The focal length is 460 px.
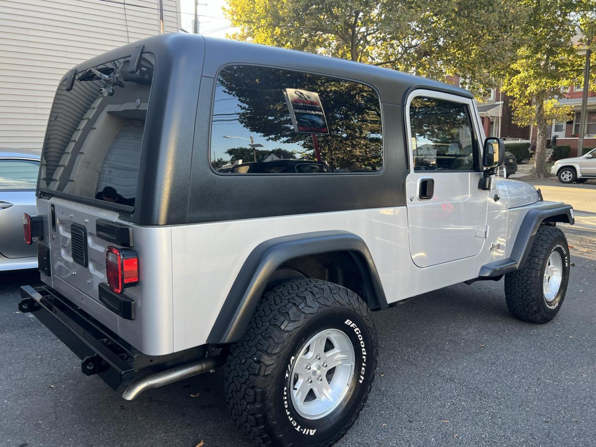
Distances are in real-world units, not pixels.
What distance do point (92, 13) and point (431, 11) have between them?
27.9 feet

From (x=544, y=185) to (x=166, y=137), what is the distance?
64.7 feet

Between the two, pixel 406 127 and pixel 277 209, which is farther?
pixel 406 127

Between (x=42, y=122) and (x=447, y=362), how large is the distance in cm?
968

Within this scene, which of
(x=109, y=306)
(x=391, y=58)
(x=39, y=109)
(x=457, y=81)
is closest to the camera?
(x=109, y=306)

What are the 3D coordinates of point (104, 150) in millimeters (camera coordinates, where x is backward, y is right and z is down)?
(-2568, -1079, -407)

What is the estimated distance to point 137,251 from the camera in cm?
206

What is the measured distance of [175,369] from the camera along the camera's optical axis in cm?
226

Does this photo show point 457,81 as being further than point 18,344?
Yes

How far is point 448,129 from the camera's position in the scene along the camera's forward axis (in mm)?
3572

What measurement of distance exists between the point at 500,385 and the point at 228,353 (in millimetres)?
2039

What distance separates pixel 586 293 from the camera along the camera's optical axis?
213 inches

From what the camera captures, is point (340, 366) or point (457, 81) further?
point (457, 81)

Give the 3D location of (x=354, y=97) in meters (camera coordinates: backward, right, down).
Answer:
(-2.87, 0.35, -0.78)

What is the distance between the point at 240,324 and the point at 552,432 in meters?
2.01

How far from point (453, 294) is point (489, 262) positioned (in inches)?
61.2

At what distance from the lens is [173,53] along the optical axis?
2129mm

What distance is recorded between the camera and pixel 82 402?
9.75 ft

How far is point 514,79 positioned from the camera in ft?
66.2

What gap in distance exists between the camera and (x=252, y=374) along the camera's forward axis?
7.30ft

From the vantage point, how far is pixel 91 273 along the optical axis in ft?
8.27

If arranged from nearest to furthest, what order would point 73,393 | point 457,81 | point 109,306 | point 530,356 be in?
point 109,306 < point 73,393 < point 530,356 < point 457,81

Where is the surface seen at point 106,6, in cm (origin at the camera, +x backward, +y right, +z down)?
(-1004, -416, -471)
